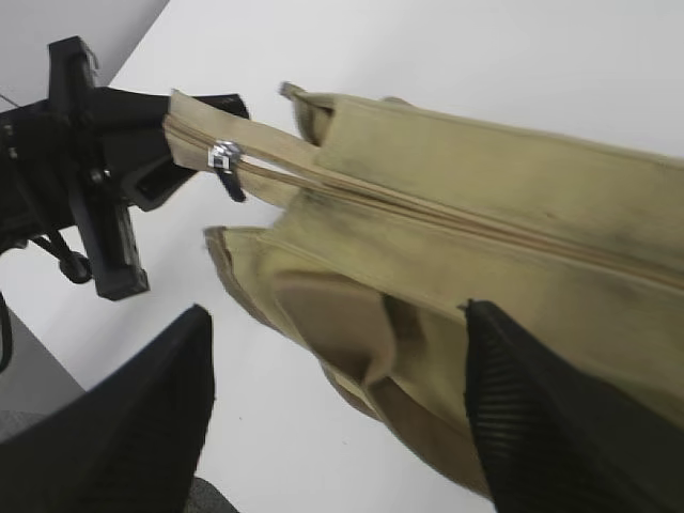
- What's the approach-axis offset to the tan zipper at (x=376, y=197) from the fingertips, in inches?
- 3.9 inches
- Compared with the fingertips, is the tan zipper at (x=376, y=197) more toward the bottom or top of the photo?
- top
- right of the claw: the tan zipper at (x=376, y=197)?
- yes
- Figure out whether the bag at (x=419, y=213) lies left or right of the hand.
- right
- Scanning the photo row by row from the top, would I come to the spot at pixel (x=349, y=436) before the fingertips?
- no
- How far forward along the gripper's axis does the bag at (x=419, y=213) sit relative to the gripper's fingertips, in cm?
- 8.7 centimetres
